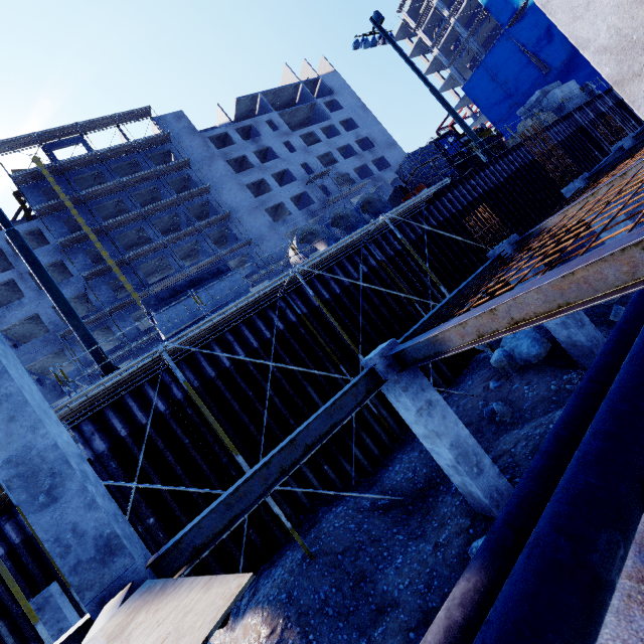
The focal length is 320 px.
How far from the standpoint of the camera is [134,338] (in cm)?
3061

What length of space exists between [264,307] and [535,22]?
54148mm

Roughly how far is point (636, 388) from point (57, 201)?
41.8 meters

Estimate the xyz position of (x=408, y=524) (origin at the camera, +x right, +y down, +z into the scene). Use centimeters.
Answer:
(192, 454, 720)

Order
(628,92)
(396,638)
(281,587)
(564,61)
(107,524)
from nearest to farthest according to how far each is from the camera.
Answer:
(628,92)
(107,524)
(396,638)
(281,587)
(564,61)

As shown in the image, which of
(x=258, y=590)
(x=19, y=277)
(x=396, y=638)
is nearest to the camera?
(x=396, y=638)

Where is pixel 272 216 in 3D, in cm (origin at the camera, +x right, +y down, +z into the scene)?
(-685, -1447, 4431)

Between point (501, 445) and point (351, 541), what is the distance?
13.0 ft

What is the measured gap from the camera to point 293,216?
1614 inches

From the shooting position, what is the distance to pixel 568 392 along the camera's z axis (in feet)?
24.9

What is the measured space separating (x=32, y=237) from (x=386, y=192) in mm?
43765

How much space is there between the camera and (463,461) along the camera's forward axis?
575 centimetres

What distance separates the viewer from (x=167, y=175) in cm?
3700

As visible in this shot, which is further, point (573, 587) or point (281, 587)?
point (281, 587)

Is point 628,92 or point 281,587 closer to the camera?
point 628,92

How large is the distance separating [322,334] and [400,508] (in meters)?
5.31

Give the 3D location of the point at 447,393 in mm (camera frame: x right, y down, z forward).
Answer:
(4289, 2463, 11023)

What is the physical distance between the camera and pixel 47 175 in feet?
100

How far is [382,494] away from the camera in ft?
27.1

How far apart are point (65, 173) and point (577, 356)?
147 feet

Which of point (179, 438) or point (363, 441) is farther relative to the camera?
point (363, 441)

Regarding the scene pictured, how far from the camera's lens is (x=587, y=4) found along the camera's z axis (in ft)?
6.28

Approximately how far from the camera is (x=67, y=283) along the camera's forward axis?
30.4 meters
